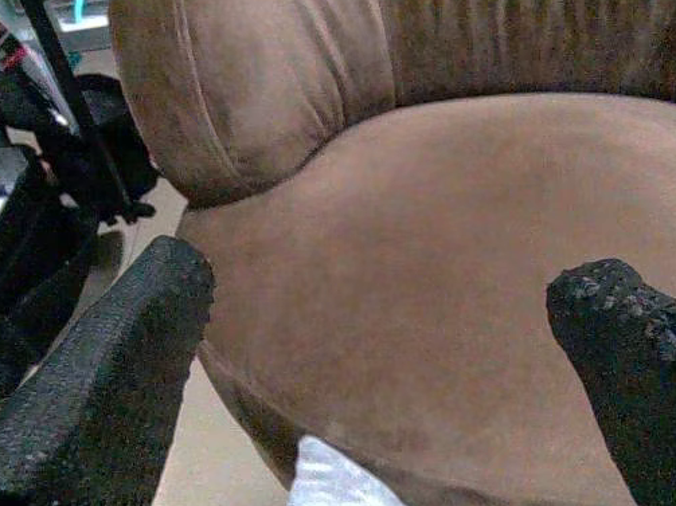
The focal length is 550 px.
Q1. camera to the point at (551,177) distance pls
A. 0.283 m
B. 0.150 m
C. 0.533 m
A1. C

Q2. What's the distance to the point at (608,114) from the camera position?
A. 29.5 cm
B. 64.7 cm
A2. B

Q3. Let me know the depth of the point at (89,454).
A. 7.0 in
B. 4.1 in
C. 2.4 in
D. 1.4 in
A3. C

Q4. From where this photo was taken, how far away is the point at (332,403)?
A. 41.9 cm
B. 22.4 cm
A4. A

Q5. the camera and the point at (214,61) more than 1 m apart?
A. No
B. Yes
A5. A

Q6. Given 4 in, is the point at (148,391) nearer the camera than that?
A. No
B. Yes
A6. B

